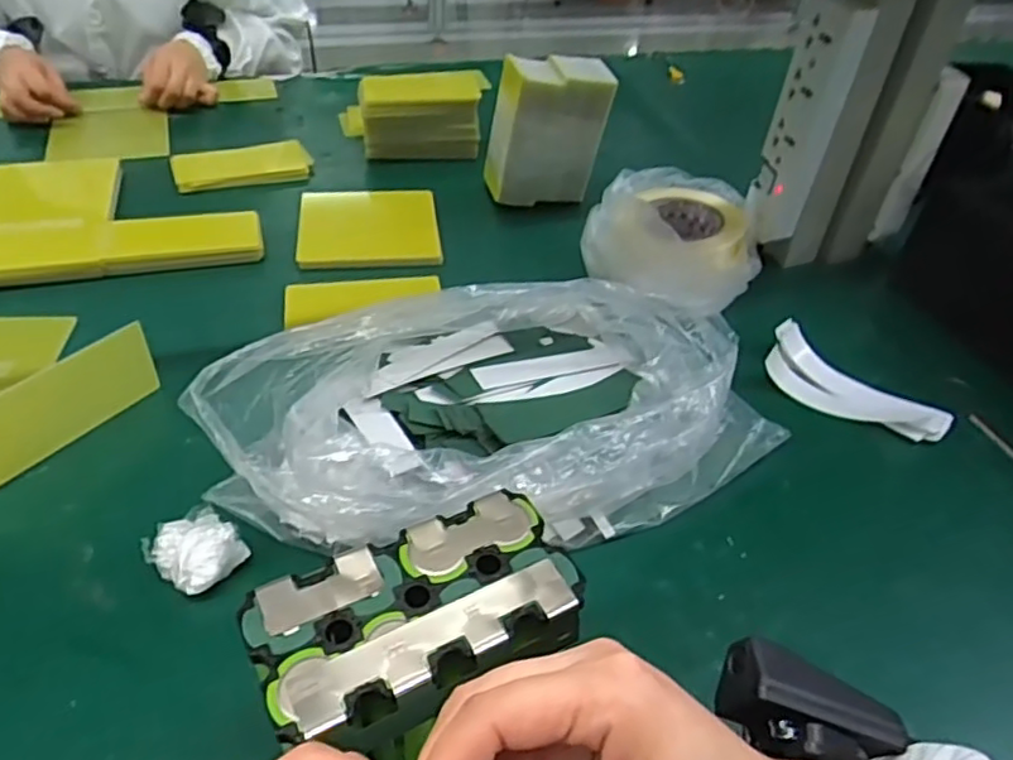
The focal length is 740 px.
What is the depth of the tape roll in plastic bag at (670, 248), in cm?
73.0
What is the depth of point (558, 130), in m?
0.784
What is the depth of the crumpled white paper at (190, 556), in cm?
46.9
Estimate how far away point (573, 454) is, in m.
0.482
